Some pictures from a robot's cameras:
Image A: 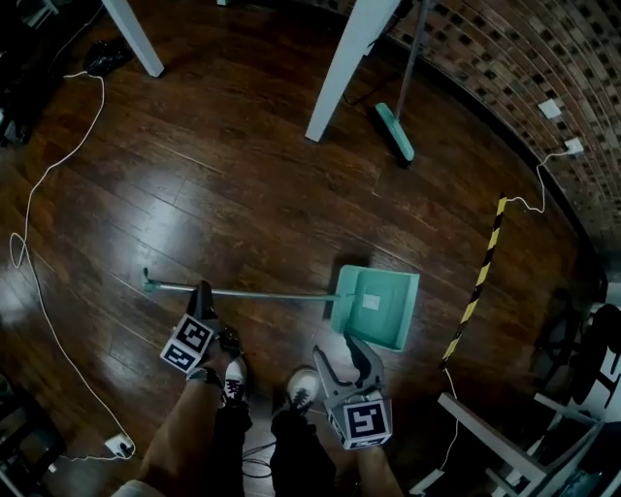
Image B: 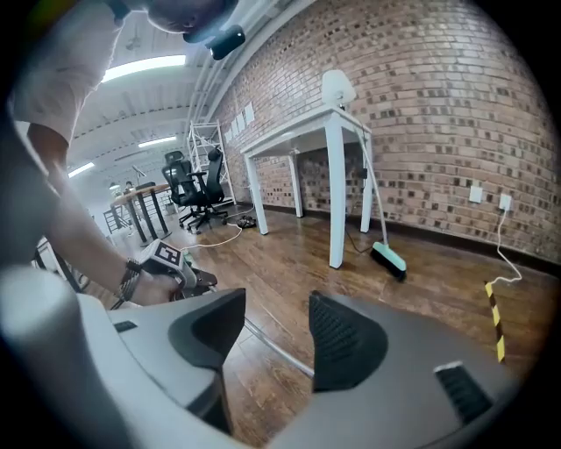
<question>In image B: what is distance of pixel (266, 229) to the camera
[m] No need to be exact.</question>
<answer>Close to 1.23 m.</answer>
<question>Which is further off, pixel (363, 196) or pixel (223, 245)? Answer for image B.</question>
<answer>Pixel (223, 245), I'd say.</answer>
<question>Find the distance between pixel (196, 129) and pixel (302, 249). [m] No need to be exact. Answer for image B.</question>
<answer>approx 3.03 m</answer>
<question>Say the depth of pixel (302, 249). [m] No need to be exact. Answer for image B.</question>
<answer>I'd estimate 0.91 m.</answer>
